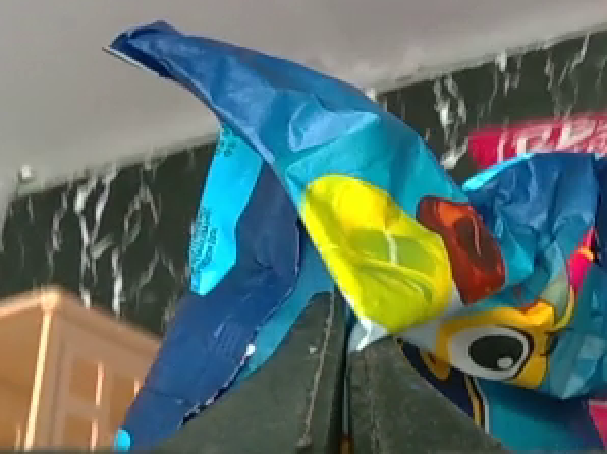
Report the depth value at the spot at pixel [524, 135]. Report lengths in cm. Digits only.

50.3

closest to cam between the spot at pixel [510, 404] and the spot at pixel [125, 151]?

spot at pixel [510, 404]

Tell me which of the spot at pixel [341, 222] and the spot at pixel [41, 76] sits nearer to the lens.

spot at pixel [341, 222]

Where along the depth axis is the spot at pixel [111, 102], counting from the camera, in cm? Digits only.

69.0

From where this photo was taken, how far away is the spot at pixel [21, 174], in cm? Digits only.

78.9

